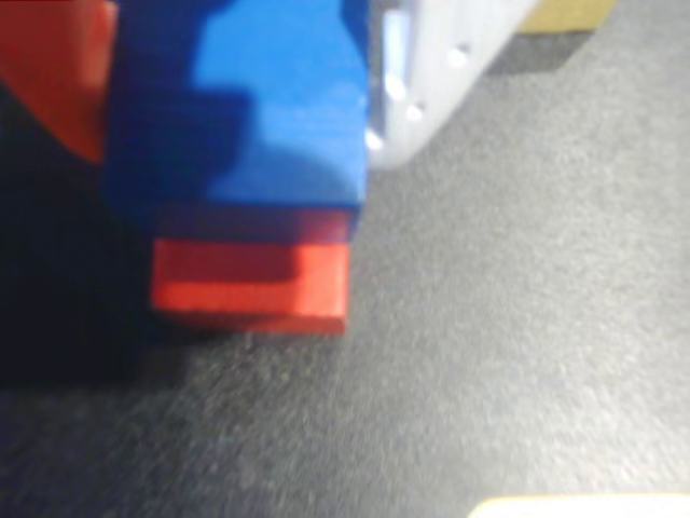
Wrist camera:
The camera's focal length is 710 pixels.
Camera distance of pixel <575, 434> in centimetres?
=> About 7.2 cm.
